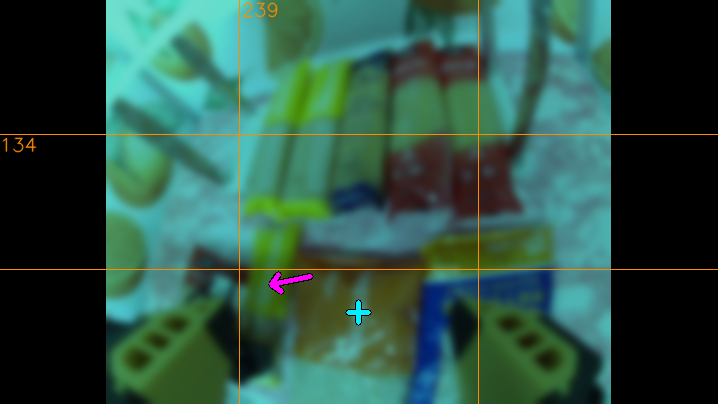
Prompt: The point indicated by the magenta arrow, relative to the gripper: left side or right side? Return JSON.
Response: {"estimate": "left"}

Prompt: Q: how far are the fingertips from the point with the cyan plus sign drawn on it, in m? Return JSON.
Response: {"estimate_m": 0.213}

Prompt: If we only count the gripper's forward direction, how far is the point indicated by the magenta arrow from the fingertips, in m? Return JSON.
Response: {"estimate_m": 0.206}

